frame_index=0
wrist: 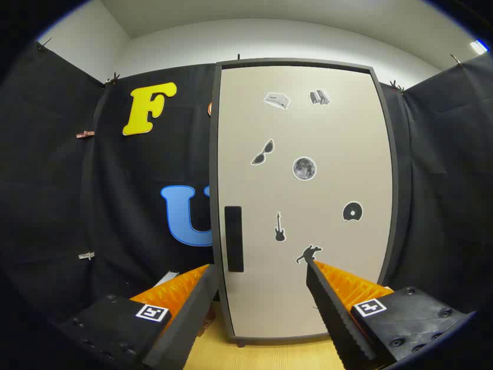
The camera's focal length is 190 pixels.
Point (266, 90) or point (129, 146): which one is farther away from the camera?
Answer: Point (129, 146).
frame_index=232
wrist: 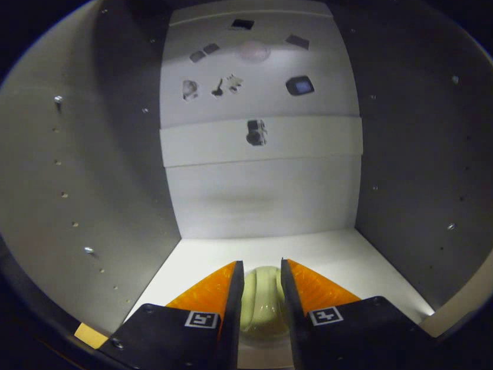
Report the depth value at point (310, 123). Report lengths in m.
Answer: 0.286 m.
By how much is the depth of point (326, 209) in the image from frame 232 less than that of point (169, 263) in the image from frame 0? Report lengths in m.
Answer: 0.488 m.
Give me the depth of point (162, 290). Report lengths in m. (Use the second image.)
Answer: 0.205 m.
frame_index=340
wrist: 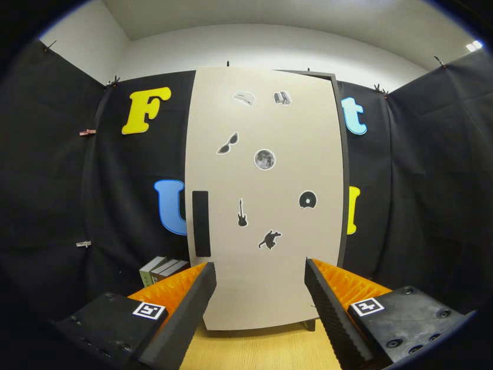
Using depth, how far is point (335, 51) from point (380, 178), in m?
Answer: 1.086 m.
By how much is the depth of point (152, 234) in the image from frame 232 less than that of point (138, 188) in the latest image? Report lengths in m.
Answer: 0.581 m.
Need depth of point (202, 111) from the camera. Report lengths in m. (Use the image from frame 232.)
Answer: 0.292 m.
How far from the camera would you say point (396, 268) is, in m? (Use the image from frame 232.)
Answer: 0.188 m.
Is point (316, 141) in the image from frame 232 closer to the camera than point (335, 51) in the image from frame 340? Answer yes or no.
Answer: Yes.
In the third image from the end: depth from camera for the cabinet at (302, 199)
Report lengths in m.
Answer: 0.331 m.
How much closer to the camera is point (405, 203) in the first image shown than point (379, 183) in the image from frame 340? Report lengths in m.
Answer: 0.149 m.
